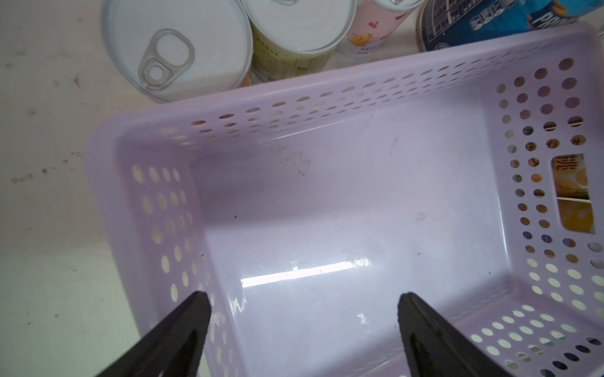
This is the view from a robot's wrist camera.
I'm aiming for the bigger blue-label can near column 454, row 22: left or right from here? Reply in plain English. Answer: For alignment with the bigger blue-label can near column 454, row 22, the direction of travel is right.
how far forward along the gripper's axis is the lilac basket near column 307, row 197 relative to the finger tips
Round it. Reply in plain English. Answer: The lilac basket near column 307, row 197 lies ahead of the gripper tips, along the gripper axis, by 10 cm.
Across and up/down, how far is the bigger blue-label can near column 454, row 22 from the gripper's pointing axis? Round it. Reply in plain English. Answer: In the gripper frame, pointing the fingers straight at the bigger blue-label can near column 454, row 22 calls for a shift of 13 cm to the right and 12 cm up.
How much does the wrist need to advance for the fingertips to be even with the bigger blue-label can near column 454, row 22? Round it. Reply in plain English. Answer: The forward offset of the bigger blue-label can near column 454, row 22 from the gripper's fingertips along the gripper's axis is 16 cm.
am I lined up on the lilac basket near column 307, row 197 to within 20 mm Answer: yes
